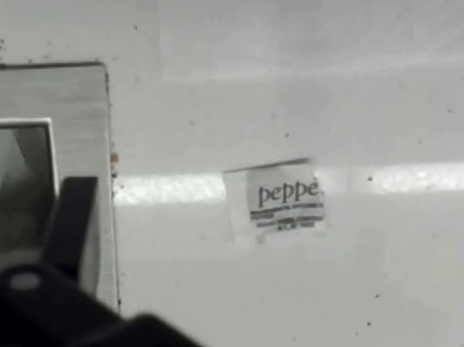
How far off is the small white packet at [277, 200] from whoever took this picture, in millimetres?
238 mm

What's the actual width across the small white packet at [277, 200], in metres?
0.029 m

